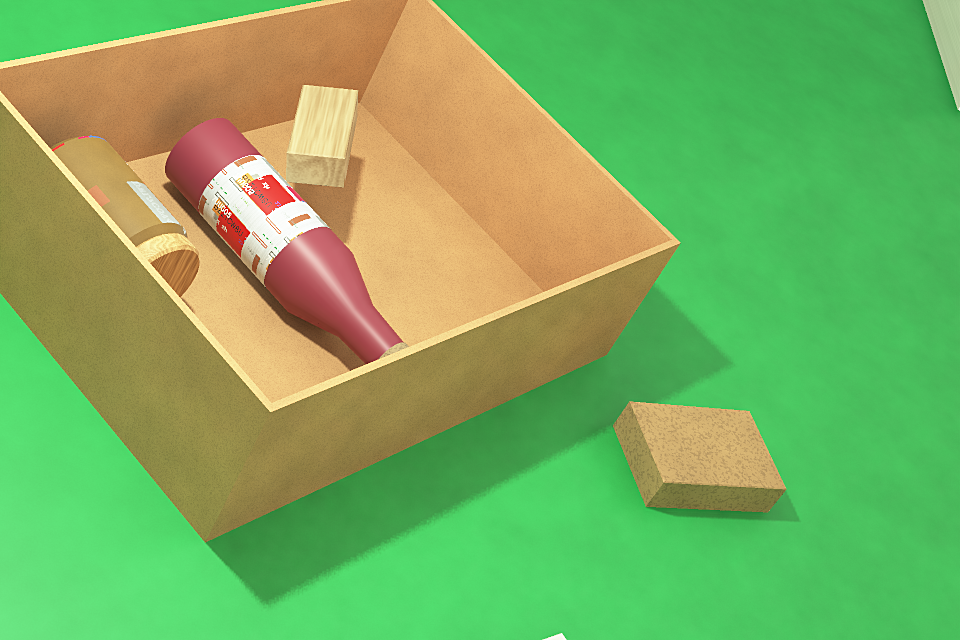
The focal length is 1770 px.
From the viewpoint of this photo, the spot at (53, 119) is 1.2 m away.
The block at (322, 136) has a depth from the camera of 1.2 m.
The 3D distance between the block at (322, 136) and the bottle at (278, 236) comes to 0.1 m.
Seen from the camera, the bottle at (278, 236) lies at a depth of 1.2 m.
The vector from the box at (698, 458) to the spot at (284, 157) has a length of 0.4 m.
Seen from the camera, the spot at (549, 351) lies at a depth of 1.2 m.
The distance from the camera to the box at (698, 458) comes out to 1.3 m.
